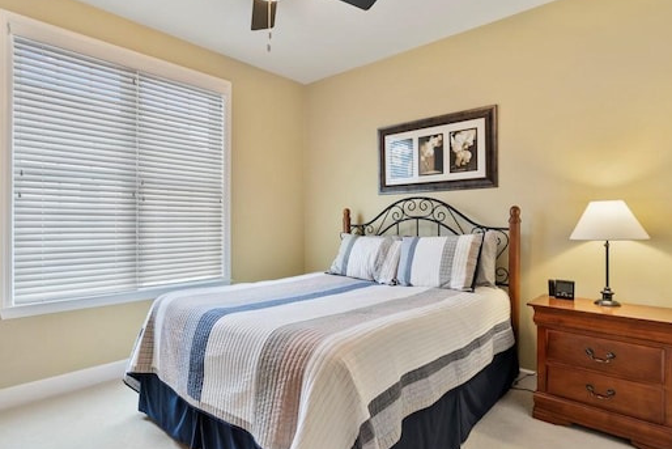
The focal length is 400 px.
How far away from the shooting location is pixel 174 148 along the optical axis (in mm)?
3316

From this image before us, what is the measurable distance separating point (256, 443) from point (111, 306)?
2.00 metres

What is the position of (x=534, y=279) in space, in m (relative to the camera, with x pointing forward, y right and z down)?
(2.96, 1.42, 0.39)

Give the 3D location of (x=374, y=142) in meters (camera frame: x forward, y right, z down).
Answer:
(3.89, 0.37, -0.80)

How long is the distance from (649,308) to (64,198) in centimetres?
374

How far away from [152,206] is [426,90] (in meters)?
2.53

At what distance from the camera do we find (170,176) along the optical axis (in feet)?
10.8

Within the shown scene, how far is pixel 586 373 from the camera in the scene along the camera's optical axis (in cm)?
233

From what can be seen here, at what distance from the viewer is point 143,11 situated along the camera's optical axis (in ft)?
9.44

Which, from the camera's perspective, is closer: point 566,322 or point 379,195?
point 566,322

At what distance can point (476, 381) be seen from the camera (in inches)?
93.9

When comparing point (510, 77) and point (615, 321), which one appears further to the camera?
point (510, 77)

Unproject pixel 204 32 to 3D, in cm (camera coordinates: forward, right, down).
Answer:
(321, -109, -159)

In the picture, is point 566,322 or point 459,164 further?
point 459,164

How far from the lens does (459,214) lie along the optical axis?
3.32 metres

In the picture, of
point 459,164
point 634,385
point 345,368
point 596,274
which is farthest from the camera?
point 459,164

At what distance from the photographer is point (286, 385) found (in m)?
1.52

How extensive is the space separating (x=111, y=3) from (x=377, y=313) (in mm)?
2839

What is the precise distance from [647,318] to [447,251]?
1108 mm

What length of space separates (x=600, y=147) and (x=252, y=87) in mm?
2988

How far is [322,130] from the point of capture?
14.3 feet

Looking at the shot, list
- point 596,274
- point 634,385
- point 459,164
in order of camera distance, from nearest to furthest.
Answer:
point 634,385
point 596,274
point 459,164

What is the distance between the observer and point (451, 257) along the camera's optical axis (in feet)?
9.18
